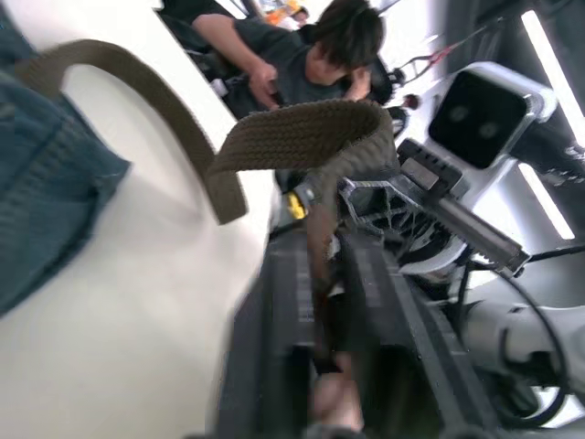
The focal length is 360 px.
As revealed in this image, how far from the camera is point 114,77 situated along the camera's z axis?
0.332 m

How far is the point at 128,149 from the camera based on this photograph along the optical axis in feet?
0.983

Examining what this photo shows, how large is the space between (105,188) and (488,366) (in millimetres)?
315

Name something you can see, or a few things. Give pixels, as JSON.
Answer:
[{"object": "person", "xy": [302, 56]}]

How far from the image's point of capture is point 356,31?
3.292 ft

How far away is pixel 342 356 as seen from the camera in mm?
74

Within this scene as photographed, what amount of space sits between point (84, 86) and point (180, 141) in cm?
10.4

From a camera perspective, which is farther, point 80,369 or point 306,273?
point 80,369

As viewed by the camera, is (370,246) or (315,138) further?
(315,138)

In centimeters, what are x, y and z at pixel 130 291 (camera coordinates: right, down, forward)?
(-10.3, 4.7, 23.2)

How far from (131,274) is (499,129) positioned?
0.758 feet

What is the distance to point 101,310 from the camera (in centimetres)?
20.8

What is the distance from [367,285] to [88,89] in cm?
30.7

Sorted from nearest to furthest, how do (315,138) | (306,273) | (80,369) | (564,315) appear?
(306,273), (315,138), (80,369), (564,315)

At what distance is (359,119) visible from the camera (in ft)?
0.408

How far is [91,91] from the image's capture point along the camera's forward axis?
29.2cm

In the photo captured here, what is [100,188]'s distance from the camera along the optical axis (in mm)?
229

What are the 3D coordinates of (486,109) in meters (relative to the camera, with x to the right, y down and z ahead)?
(0.096, -0.053, 0.177)
